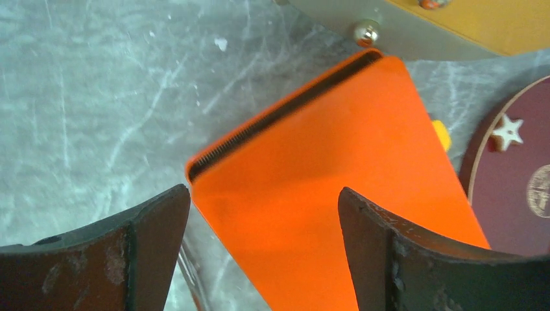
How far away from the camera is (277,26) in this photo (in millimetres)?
280

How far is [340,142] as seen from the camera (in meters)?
0.22

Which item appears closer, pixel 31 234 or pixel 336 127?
pixel 336 127

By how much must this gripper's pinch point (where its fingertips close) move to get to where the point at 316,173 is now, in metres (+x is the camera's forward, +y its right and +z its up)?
(0.071, 0.040, 0.004)

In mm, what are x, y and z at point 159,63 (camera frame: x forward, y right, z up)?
(260, -108, 88)

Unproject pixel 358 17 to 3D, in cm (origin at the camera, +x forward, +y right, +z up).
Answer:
(22.4, 6.8, 11.3)

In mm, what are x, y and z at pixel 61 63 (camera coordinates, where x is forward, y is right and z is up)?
(244, -187, 83)

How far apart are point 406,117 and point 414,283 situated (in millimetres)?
190

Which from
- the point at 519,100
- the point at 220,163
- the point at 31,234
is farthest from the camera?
the point at 519,100

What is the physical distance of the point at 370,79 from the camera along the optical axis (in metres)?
0.22

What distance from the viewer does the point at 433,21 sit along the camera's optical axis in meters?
0.20

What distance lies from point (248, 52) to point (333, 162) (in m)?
0.14

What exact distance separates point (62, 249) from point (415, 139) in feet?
0.80

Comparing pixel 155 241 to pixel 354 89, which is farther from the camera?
pixel 354 89

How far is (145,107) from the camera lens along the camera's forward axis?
0.26 m

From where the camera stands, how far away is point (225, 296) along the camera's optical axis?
289mm

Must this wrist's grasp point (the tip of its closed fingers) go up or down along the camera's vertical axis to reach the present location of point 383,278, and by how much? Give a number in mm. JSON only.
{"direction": "down", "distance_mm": 20}

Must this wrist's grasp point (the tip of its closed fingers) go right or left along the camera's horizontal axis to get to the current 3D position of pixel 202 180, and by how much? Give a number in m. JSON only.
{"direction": "left", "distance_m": 0.045}

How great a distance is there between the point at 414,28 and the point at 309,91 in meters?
0.10

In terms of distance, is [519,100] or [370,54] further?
[519,100]

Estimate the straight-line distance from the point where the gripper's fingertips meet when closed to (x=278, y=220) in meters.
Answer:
0.07

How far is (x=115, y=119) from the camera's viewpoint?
0.26m

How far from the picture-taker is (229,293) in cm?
29.0

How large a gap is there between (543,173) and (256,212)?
394 mm

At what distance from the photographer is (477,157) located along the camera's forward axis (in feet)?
1.05

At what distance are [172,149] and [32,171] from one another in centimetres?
12.1

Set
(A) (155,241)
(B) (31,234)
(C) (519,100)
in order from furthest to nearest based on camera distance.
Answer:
1. (C) (519,100)
2. (B) (31,234)
3. (A) (155,241)
